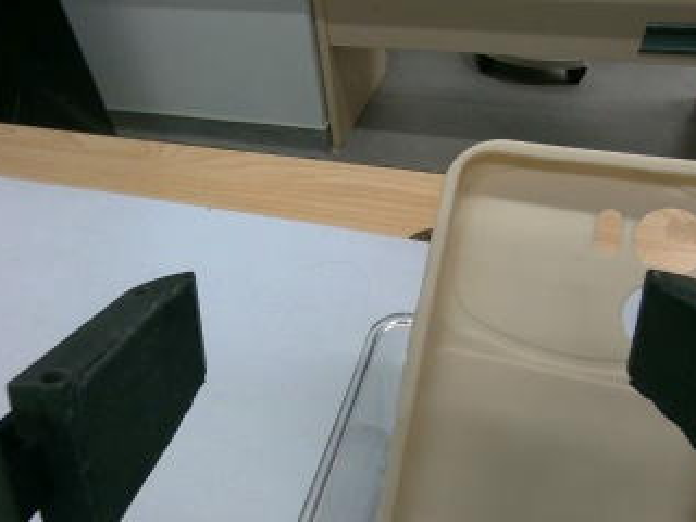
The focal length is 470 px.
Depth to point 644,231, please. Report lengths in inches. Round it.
Point 644,231 has a depth from the camera of 11 inches.
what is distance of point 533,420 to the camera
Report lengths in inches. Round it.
From the look of it, point 533,420 is 5 inches from the camera.
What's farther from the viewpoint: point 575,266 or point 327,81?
Of point 575,266 and point 327,81, the more distant from the viewpoint is point 327,81.
